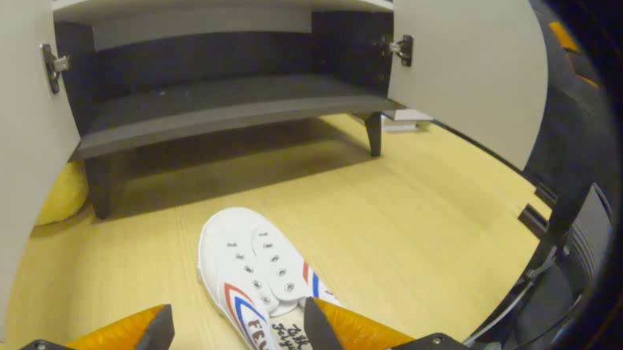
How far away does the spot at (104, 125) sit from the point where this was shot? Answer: 0.233 meters
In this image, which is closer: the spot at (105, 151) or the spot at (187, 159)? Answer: the spot at (105, 151)
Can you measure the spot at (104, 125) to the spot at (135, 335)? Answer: 0.287 meters
